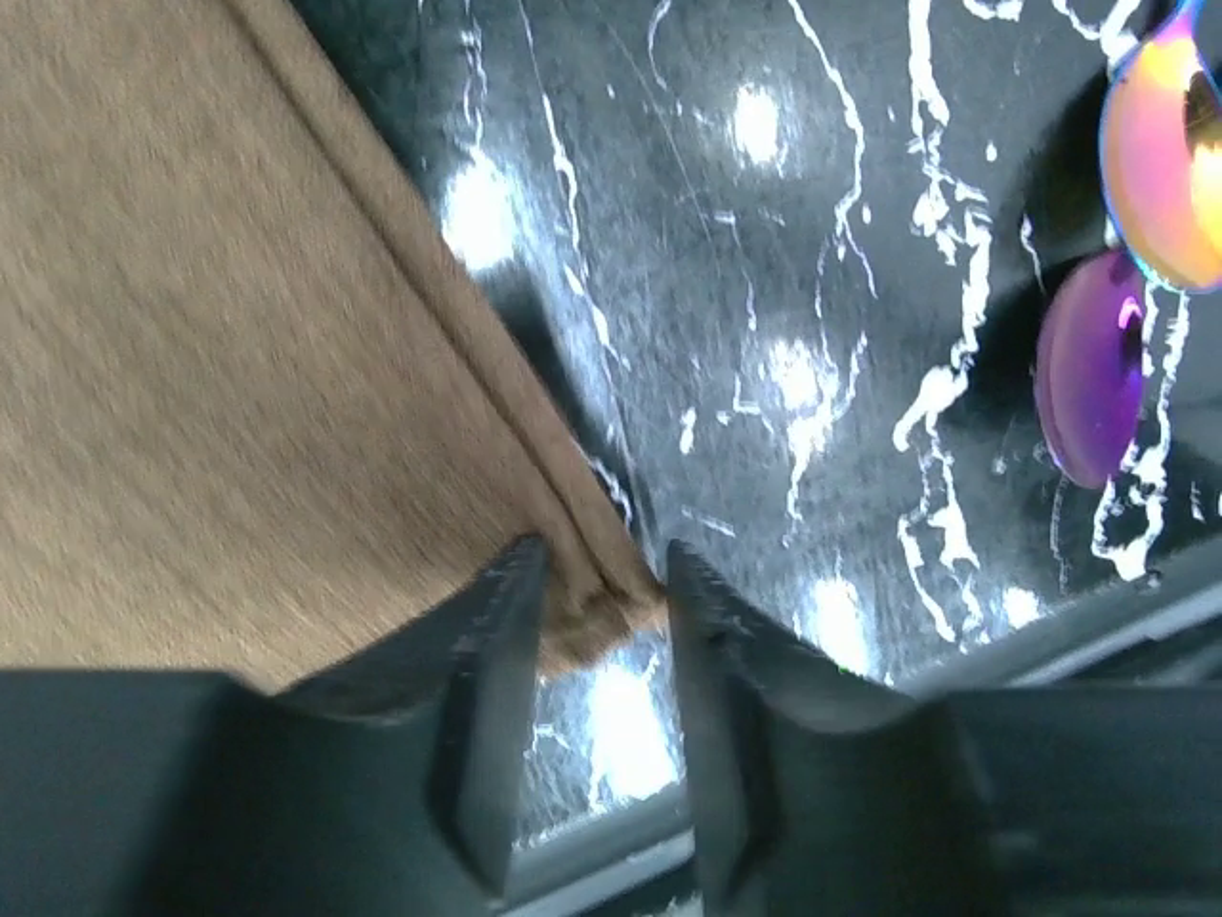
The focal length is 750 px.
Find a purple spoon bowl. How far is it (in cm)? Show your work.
Location: (1089, 354)
Endpoints: (1086, 486), (1092, 258)
Size in pixels = sqrt((1092 - 1086)^2 + (486 - 258)^2) = 228 px
True size: about 5.3 cm
Depth = focal length * true size / size in pixels = 750 * 5.3 / 228 = 17.4 cm
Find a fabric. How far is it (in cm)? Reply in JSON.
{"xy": [277, 428], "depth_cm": 13.1}
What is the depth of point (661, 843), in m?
0.201
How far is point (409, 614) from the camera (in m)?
0.150
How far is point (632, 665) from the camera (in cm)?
17.3
